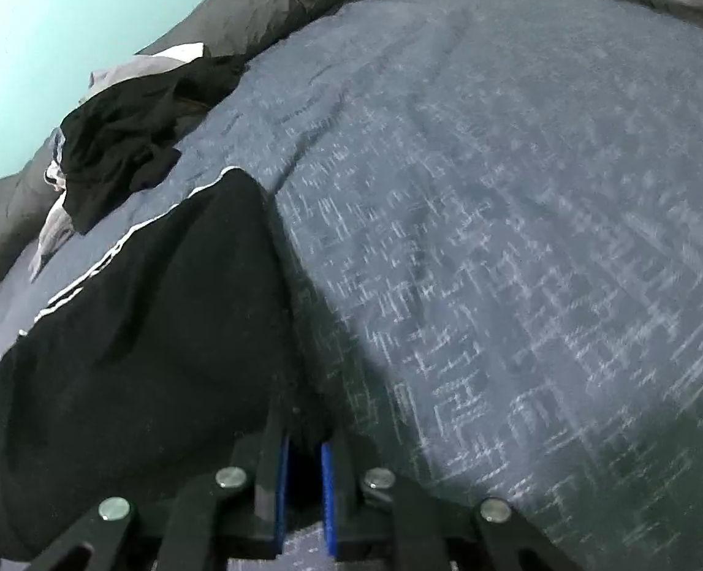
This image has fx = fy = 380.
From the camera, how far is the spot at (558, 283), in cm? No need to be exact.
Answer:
Close to 14 centimeters.
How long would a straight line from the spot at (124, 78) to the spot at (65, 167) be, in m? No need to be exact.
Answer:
That's roughly 0.24 meters.
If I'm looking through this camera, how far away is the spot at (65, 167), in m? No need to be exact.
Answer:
Estimated at 0.58 meters.
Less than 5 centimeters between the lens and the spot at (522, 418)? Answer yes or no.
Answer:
No.
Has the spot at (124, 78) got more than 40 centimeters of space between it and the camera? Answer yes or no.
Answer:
Yes.
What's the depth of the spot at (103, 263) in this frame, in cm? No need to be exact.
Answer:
32 centimeters from the camera.
